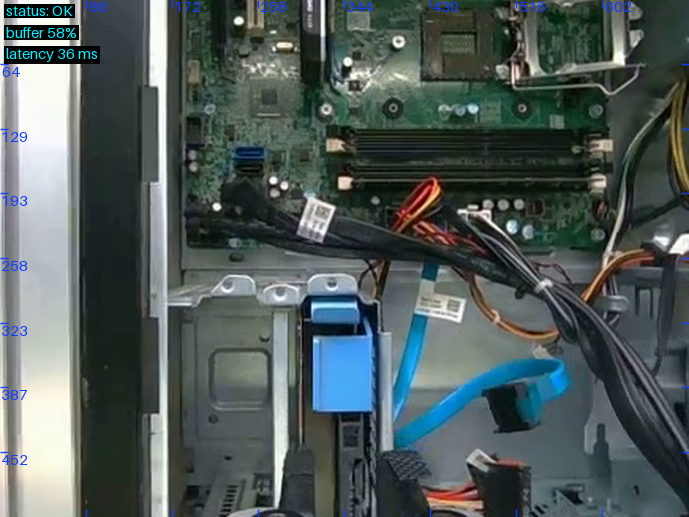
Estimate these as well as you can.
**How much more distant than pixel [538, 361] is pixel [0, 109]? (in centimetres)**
10.2

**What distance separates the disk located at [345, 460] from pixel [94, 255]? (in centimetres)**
11.2

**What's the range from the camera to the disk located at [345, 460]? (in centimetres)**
22.5

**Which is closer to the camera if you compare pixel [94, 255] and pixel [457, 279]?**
pixel [94, 255]

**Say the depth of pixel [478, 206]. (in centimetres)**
34.6

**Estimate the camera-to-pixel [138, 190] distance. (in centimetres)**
19.9

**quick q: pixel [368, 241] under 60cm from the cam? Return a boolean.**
True

